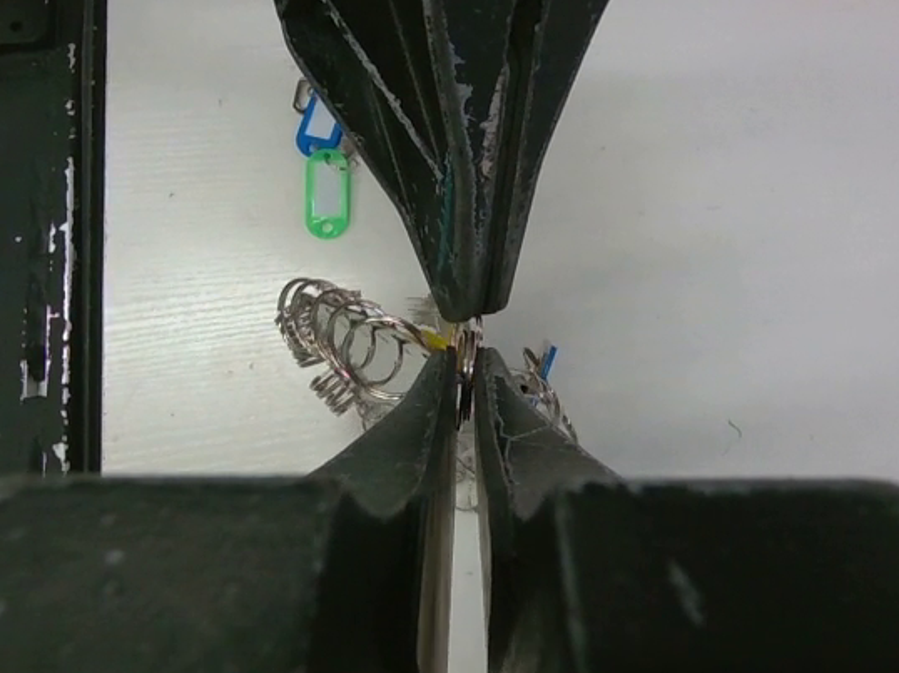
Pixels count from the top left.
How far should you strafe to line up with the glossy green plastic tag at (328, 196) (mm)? Probably 74mm to the left.
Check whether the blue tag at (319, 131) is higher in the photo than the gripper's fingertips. Yes.
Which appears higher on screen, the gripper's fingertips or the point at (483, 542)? In the frame, the gripper's fingertips appear higher than the point at (483, 542).
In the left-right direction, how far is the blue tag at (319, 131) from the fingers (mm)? Close to 80mm to the left.
